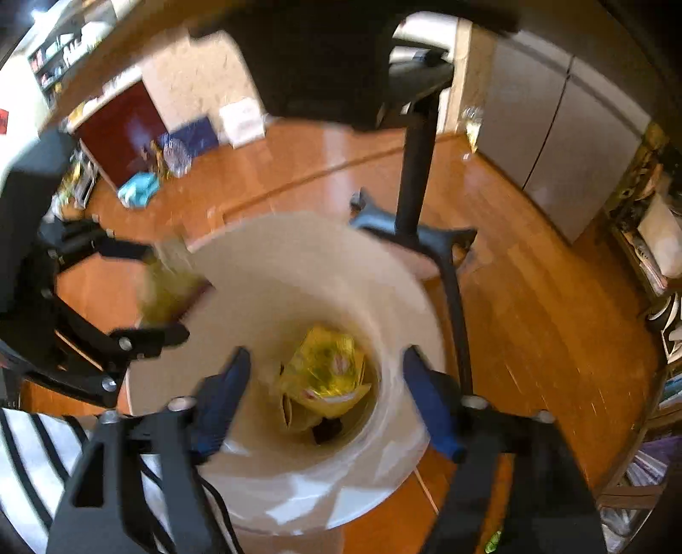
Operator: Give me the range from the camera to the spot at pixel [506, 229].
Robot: Roughly 0.802 m.
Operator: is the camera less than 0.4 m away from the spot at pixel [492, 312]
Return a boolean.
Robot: false
